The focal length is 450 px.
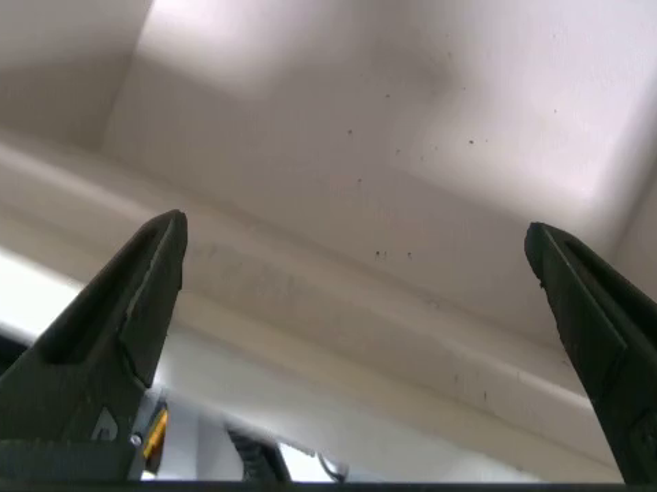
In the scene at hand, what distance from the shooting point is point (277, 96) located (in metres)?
0.273

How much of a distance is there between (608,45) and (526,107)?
0.059 metres

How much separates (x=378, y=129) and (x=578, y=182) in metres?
0.126

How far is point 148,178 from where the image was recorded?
10.75 inches

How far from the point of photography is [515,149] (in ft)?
0.896

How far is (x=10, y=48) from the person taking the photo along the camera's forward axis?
191mm

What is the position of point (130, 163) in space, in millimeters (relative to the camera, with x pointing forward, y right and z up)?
(277, -122, 51)

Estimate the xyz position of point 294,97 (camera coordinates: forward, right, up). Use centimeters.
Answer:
(27.3, -2.0, 9.0)

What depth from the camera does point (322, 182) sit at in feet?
0.914

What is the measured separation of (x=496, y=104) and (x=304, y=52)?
0.119 m

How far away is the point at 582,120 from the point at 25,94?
0.300 meters

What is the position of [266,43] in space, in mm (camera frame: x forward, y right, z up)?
(269, -37, 122)

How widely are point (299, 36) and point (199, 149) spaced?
0.091 m

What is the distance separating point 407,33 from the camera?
0.266 metres

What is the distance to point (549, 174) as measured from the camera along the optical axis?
0.274 metres

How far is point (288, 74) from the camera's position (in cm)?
27.1

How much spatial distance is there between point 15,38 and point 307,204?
0.163 m

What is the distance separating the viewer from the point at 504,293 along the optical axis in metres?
0.281
